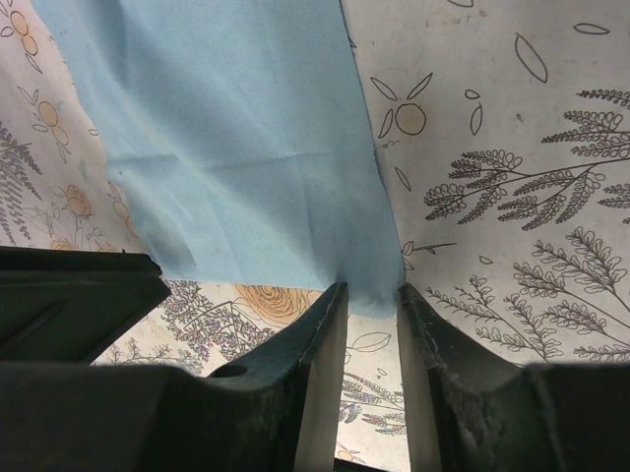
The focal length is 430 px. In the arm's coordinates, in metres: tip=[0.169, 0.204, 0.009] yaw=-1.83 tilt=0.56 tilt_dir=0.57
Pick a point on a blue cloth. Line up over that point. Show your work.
Blue cloth: at (218, 81)
Spot straight below the gripper: (377, 285)
Error right in the image ≈ -0.059 m
Error up in the image ≈ 0.067 m
Image right, in the arm's axes = (cos(yaw), sin(yaw)) = (cos(-1.83), sin(-1.83)) = (-0.256, -0.967)
Image up, in the arm's axes = (-sin(yaw), cos(yaw)) = (0.967, -0.256)
Move = error right * image right + error up * image up = -0.059 * (-0.256, -0.967) + 0.067 * (0.967, -0.256) = (0.080, 0.040) m
Target = tip + move = (0.169, 0.204) + (0.080, 0.040) = (0.249, 0.244) m
Distance to move = sqrt(0.080^2 + 0.040^2) = 0.089 m
Lined up before moving (within 0.02 m)? 0.089 >= 0.02, so no
